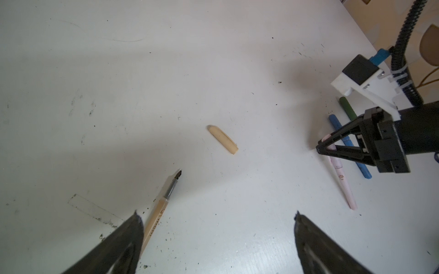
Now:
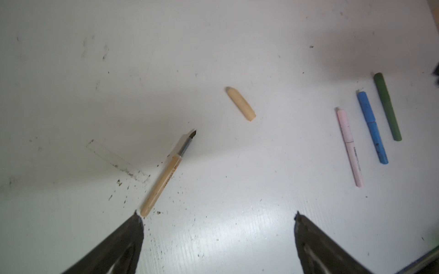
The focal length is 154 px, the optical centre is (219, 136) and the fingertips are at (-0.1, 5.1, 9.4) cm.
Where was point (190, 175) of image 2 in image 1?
[178, 218]
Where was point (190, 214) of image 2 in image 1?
[180, 263]
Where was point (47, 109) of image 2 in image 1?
[29, 169]
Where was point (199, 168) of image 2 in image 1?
[186, 209]
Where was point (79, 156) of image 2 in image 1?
[60, 213]
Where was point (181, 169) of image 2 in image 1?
[168, 213]
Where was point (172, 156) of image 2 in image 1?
[158, 200]
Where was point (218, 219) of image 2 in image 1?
[211, 264]
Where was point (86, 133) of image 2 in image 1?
[68, 188]
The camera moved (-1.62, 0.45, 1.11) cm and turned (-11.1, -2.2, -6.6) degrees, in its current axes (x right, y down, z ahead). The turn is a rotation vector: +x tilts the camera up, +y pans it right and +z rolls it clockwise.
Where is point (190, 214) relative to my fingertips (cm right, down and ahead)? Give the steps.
Match in image 1: (180, 263)
Lens distortion: small
Corrected for the turn = (180, 263) rotated by (11.1, 2.2, 6.6) degrees = (180, 214)
Parallax in x = 180 - 190 = -10 px
Pixels from centre = 180 - 219 = -39 px
Depth = (focal length × move right - pixels from centre × move ahead) / parallax = (154 × (-1.62) - (-39) × 1.11) / (-10) = (-249.48 - (-43.29)) / (-10) = -206.19 / (-10) = 20.6 cm
Right of the camera ≈ -3.9 cm
Down from the camera ≈ 9.8 cm
From the fingertips = (right, down, depth) - fingertips = (-3.9, 9.8, 20.6) - (-0.1, 5.1, 9.4) = (-3.8, 4.7, 11.2) cm
Between the fingers? no
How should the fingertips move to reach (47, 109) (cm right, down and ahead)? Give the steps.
Match in image 1: (29, 169)
Lens distortion: small
Corrected for the turn = (29, 169) rotated by (11.1, 2.2, 6.6) degrees = (44, 118)
Parallax in y = 118 - 109 = 9 px, too small to triangulate
Estimated depth ≈ 19.0 cm
Right of the camera ≈ -21.4 cm
Down from the camera ≈ -3.1 cm
From the fingertips = (right, down, depth) - fingertips = (-21.4, -3.1, 19.0) - (-0.1, 5.1, 9.4) = (-21.3, -8.2, 9.6) cm
Between the fingers? no
